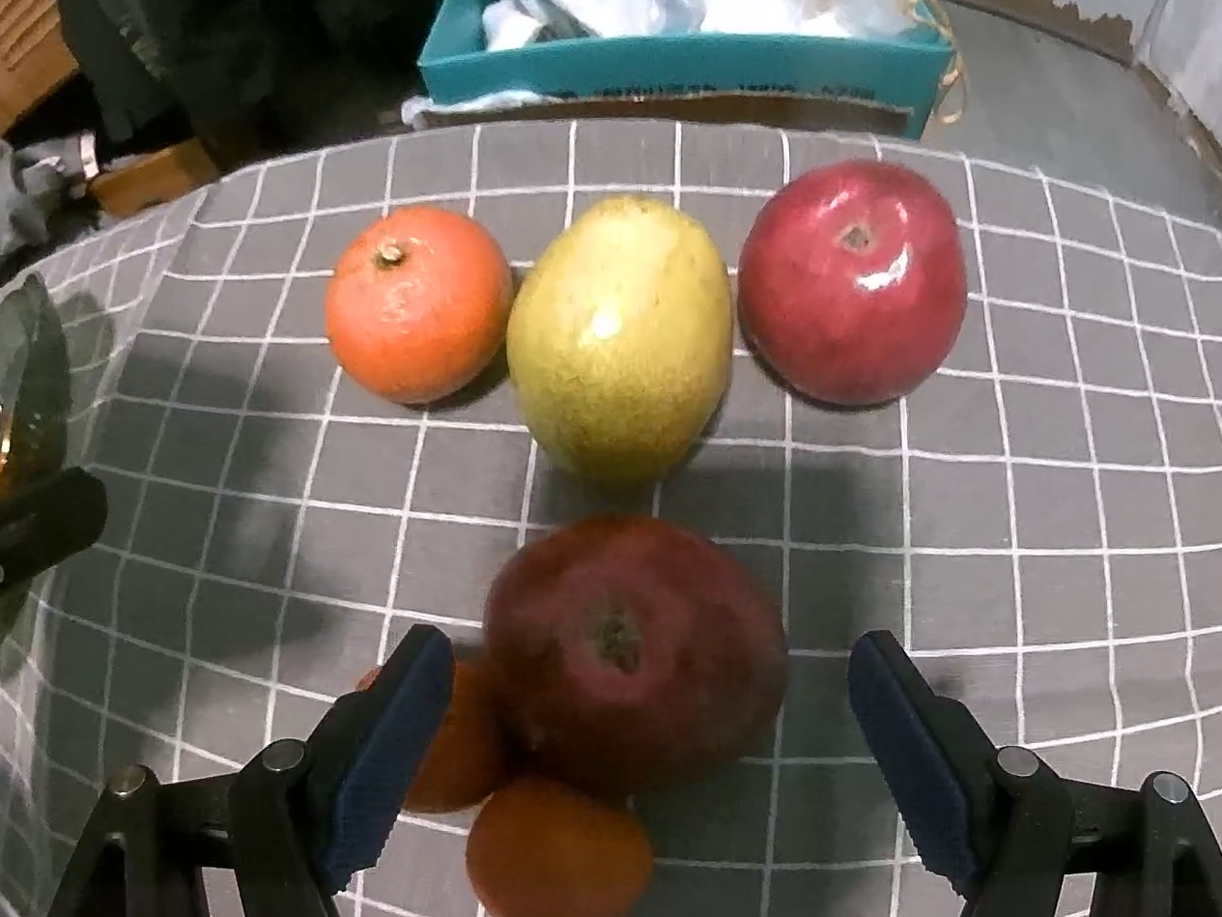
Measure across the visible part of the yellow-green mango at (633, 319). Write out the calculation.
Actual size ≈ 7.4 cm
Edge pixels: (560, 465), (686, 214)
Size in pixels = sqrt((686 - 560)^2 + (465 - 214)^2) = 281 px
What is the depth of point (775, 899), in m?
0.136
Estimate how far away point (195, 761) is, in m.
0.148
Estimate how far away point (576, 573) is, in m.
0.119
